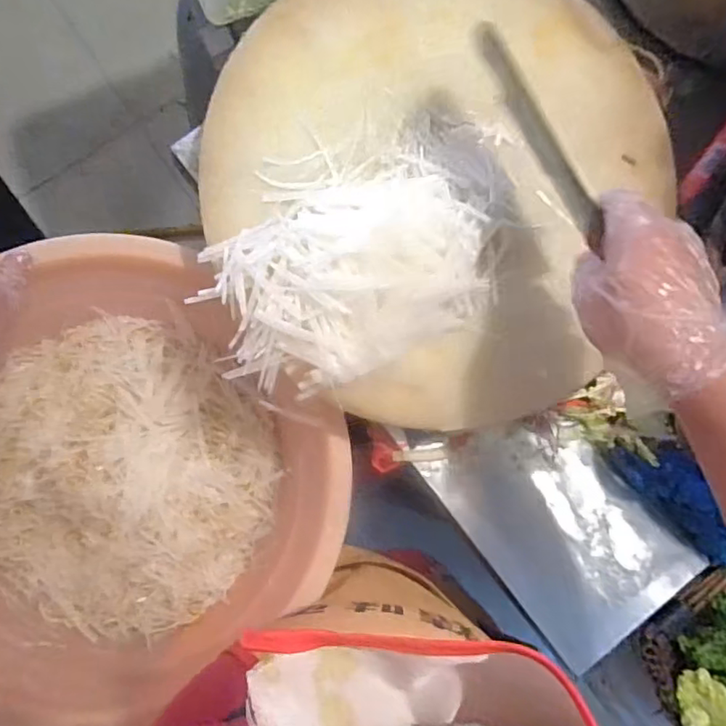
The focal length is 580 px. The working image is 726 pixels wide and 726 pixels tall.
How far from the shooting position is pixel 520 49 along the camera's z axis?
0.553 metres

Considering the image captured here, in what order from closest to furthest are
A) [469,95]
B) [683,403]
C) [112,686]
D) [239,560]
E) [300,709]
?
[300,709] → [683,403] → [112,686] → [469,95] → [239,560]

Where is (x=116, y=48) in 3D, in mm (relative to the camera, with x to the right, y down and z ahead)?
(-645, -808, 1508)

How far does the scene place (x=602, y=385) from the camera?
1.811 feet

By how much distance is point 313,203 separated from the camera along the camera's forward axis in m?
0.484

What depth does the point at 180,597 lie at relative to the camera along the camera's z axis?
55.2 centimetres

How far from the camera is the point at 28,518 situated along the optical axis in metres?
0.552

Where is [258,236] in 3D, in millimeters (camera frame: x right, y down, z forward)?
(-86, -99, 466)

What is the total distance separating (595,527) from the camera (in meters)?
0.551

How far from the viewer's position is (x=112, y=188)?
1.281 meters

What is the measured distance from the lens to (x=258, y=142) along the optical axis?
0.484m

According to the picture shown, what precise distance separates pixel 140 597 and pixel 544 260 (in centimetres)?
49.5

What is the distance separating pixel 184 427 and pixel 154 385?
0.187 ft

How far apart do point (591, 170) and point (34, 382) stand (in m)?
0.557

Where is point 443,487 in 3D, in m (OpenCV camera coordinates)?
(0.069, 0.113, 0.523)

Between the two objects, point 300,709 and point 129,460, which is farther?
point 129,460

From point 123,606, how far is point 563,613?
421 millimetres

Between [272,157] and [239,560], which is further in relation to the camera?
[239,560]

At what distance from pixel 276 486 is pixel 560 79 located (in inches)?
17.97

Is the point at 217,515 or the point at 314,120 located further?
the point at 217,515

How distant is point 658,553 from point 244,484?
0.395m

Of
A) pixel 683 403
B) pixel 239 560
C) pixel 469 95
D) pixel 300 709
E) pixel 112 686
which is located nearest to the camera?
pixel 300 709

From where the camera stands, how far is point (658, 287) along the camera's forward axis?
372 mm
